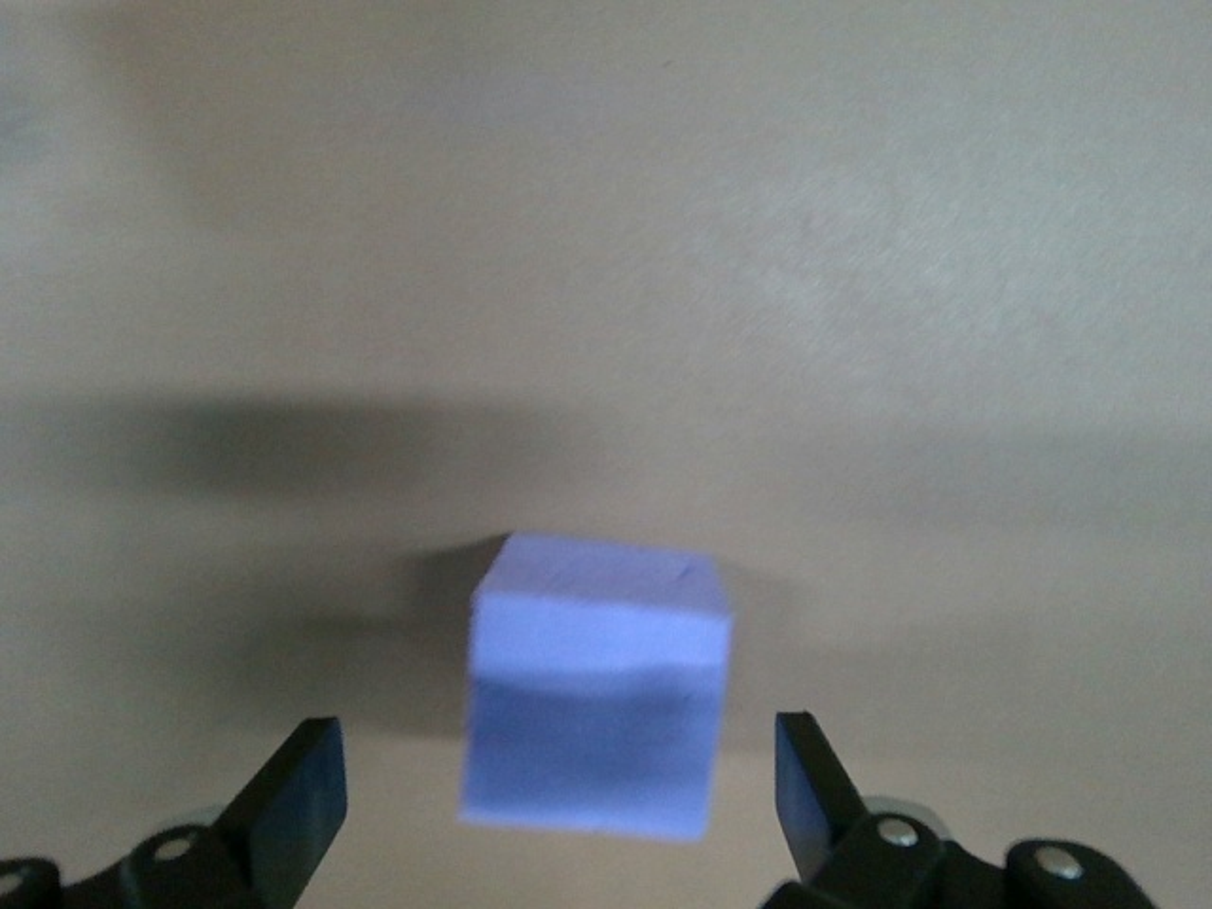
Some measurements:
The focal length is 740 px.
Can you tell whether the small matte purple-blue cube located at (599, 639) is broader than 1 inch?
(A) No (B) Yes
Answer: (B) Yes
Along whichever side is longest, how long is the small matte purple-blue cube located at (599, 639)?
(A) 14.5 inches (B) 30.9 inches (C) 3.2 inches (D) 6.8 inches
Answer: (C) 3.2 inches
